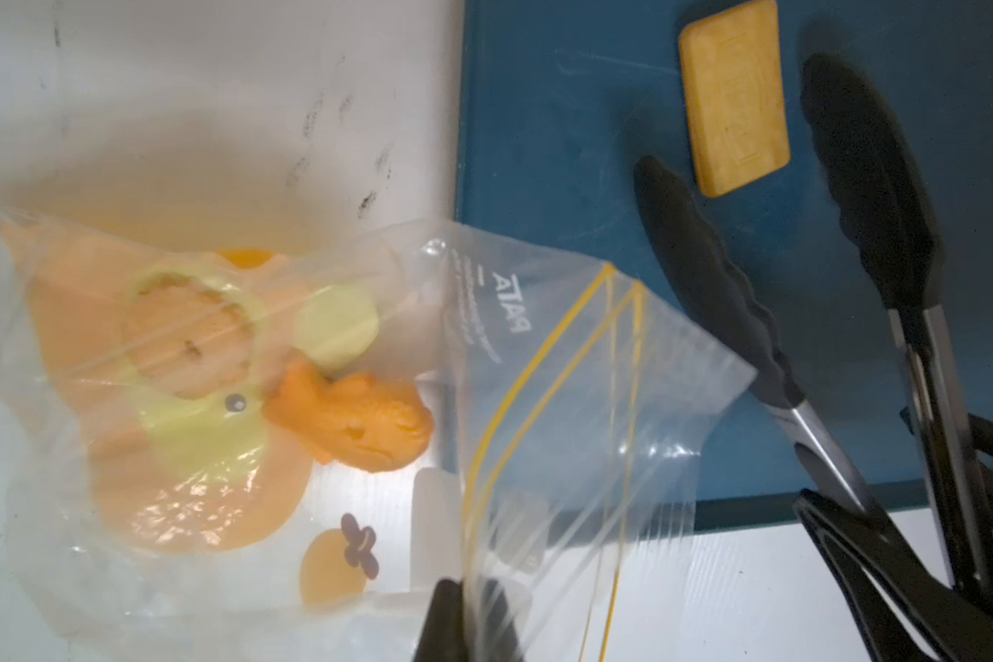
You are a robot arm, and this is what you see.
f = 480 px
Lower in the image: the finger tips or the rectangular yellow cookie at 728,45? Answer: the finger tips
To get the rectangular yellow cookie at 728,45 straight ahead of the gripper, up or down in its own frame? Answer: up
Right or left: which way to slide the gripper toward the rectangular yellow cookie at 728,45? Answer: right
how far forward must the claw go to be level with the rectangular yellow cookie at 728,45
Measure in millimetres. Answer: 127 millimetres
